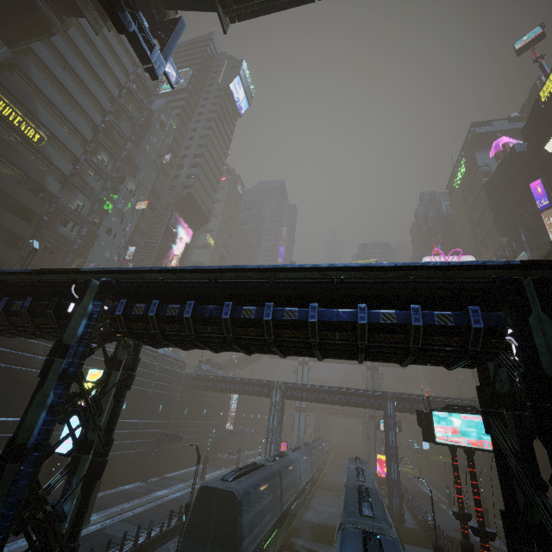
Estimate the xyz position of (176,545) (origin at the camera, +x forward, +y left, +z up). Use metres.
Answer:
(17.77, 6.41, -17.35)

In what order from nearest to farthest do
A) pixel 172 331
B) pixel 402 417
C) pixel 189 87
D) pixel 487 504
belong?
pixel 172 331
pixel 487 504
pixel 189 87
pixel 402 417

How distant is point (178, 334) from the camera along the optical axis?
9453 mm

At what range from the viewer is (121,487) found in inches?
1079

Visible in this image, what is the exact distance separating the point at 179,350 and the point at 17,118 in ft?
181

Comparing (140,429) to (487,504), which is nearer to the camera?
(140,429)

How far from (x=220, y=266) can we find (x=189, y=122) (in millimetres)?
69271

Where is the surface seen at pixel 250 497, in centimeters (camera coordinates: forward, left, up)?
(1495, 138, -1198)

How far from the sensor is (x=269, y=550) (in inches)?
651

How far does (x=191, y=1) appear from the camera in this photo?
17359mm

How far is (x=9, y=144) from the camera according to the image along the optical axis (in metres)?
26.8

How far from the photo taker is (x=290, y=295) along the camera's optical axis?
823 cm

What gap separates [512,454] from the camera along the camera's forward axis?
22.6 ft

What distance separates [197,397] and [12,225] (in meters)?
30.7

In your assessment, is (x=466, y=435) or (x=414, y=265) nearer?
(x=414, y=265)

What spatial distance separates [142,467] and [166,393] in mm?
7699

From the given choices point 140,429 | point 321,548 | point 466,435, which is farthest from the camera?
point 140,429

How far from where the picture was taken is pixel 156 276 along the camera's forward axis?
32.3 ft

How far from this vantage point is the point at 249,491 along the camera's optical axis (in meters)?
15.5

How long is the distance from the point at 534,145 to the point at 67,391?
6278 centimetres

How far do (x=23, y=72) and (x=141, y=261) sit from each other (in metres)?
27.4

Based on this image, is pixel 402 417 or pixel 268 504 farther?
pixel 402 417

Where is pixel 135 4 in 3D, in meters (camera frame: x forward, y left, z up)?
(14.33, 7.28, 14.08)
